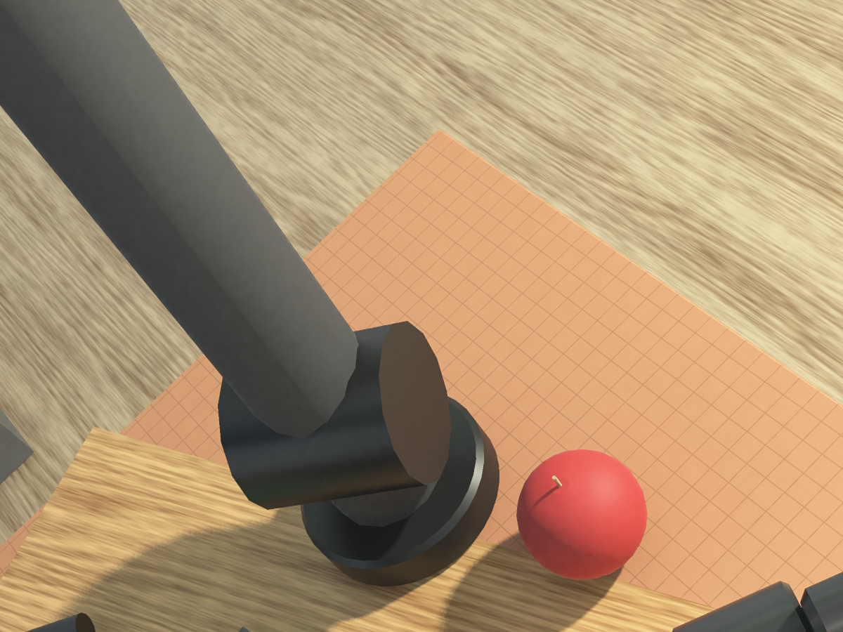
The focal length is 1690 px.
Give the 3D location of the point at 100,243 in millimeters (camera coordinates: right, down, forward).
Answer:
(-471, -106, 2473)

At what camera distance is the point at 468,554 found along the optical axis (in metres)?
1.133

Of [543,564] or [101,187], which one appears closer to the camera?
[101,187]

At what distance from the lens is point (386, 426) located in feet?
3.383

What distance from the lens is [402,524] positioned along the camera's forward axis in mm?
1126

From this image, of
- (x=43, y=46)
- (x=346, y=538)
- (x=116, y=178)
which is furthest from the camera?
(x=346, y=538)

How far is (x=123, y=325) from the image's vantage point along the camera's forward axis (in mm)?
2349

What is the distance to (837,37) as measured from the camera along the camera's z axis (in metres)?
2.081

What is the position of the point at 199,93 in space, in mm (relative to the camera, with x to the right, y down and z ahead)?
(-338, -339, 2574)

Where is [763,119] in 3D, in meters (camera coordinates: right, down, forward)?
(0.417, -0.239, 2.057)

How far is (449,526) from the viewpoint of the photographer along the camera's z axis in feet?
3.649

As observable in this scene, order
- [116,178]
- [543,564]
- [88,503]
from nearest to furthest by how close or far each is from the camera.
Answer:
[116,178], [543,564], [88,503]

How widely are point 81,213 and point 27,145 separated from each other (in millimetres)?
233

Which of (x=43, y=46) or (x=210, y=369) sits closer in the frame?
(x=43, y=46)

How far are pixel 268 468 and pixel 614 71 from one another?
4.164 feet

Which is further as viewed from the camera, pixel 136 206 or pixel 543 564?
pixel 543 564

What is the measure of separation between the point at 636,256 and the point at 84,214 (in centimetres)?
91.8

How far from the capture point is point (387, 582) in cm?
113.7

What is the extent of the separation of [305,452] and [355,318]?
262 mm

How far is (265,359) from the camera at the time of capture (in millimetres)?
1001

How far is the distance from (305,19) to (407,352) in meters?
1.568

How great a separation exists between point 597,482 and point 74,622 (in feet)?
1.368

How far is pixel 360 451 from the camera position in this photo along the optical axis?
1043 mm
